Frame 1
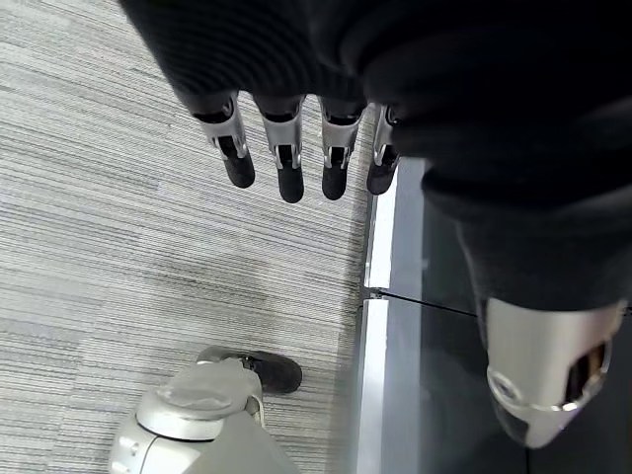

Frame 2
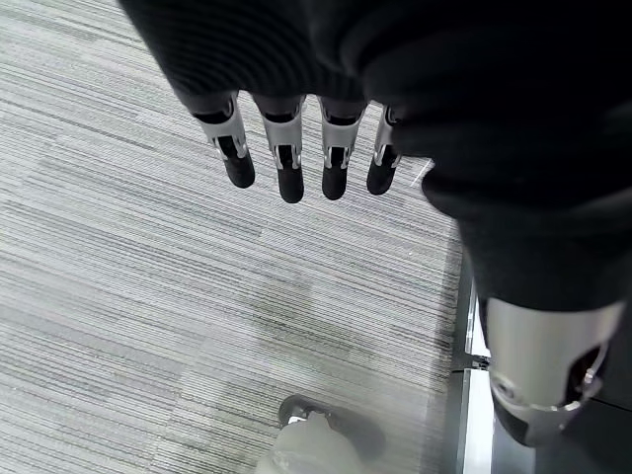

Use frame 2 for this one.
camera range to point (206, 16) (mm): 61
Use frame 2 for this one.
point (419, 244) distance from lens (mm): 657
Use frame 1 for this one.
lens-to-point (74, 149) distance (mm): 538
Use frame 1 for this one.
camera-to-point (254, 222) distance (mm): 613
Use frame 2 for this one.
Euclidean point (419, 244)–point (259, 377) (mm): 411
